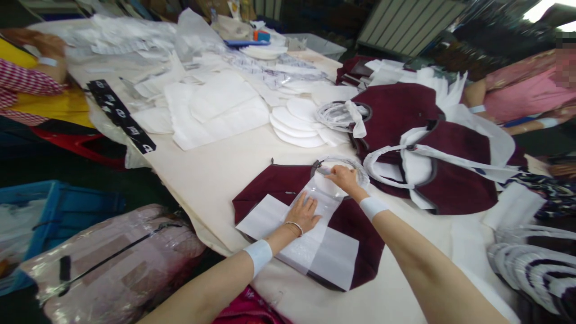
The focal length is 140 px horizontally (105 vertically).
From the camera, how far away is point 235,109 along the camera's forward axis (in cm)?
62.4

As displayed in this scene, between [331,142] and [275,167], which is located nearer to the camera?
[275,167]

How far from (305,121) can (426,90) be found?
572 mm

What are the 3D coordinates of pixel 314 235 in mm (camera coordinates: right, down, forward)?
(77, 296, 423)

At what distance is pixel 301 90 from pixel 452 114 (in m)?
0.795

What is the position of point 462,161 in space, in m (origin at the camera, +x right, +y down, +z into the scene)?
(0.677, 0.004, 0.546)

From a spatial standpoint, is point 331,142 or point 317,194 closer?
point 317,194

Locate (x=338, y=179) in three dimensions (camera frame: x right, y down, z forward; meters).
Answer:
(0.163, 0.081, 0.459)

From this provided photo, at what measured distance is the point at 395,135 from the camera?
599 millimetres

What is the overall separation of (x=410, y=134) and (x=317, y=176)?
0.437 m

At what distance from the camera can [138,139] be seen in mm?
542

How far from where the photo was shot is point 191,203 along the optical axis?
0.460 meters

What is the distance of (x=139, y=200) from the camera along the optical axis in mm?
1120

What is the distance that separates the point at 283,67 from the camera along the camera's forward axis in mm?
1018

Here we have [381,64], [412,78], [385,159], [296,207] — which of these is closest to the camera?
[296,207]

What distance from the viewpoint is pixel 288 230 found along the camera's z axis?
15.06 inches

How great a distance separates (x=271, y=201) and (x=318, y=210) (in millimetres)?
167

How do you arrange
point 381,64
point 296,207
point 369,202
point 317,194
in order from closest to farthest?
point 369,202 → point 296,207 → point 317,194 → point 381,64

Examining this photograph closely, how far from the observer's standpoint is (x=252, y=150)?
1.934ft

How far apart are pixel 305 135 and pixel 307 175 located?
0.855ft

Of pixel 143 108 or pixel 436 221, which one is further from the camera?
pixel 143 108

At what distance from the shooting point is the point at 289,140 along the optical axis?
2.130 feet

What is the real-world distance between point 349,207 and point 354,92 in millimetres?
869
